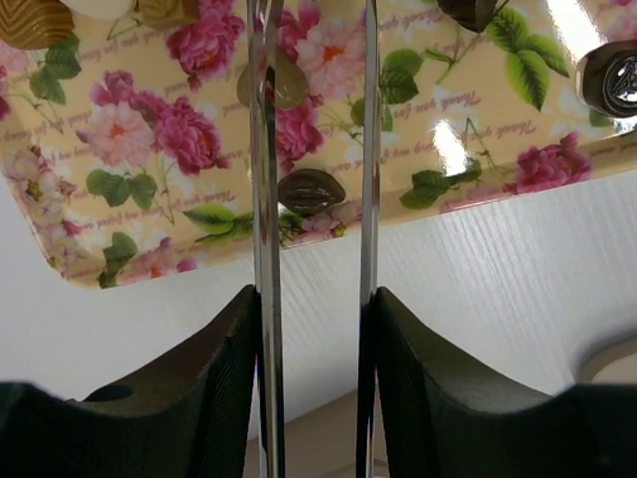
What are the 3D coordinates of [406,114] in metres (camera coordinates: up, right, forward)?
(0.052, 0.037, 0.206)

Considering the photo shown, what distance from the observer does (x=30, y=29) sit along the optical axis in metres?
0.204

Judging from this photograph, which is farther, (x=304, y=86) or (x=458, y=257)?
(x=458, y=257)

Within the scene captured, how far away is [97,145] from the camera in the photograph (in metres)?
0.235

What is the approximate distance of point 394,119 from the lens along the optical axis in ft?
0.682

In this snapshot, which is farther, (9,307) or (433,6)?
(9,307)

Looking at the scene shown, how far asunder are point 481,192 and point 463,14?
70 mm

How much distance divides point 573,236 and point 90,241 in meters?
0.234

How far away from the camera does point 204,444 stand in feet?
0.237

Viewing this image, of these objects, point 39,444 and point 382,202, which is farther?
point 382,202

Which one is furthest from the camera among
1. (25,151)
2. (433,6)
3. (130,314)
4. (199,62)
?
(130,314)

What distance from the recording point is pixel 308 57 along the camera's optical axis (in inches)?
8.02

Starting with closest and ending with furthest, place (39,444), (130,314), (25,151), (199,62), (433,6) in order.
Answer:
(39,444), (433,6), (199,62), (25,151), (130,314)

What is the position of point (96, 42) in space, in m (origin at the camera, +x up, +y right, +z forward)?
(0.086, -0.097, 0.216)

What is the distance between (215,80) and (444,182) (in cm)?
10.8

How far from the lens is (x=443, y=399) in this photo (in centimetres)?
6.8

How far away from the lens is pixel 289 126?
216 millimetres

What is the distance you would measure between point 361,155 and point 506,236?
75mm

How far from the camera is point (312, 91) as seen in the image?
20.9 centimetres

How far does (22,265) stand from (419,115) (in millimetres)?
224

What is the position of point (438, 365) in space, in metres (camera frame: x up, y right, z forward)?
(-0.022, 0.021, 0.087)

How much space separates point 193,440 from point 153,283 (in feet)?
0.684

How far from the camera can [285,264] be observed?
245mm
